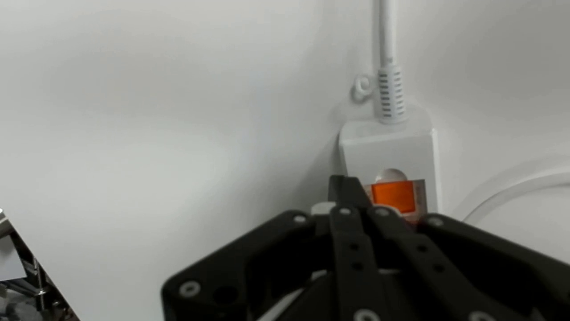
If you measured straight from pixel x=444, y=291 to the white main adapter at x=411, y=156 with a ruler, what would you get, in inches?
Close to 4.6 in.
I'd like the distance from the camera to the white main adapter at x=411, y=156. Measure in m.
About 0.185 m from the camera.
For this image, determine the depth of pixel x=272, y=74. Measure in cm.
I'd say 21.7 cm.
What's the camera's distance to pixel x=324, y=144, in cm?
Its depth is about 23.0 cm.
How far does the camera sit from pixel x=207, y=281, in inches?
Close to 3.5 in.
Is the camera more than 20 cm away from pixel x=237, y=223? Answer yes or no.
Yes
